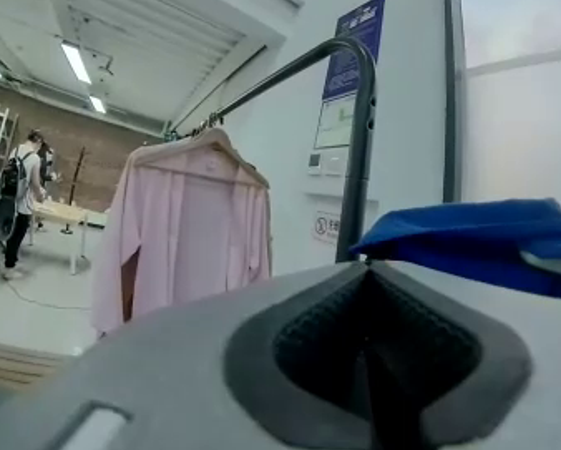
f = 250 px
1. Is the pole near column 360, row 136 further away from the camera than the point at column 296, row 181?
No
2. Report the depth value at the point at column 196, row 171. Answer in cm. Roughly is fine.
79 centimetres
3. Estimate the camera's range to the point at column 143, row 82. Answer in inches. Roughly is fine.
130 inches
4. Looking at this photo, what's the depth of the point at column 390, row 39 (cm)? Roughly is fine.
65 centimetres
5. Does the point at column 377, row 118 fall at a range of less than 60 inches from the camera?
Yes
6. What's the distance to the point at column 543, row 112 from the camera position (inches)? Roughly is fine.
19 inches
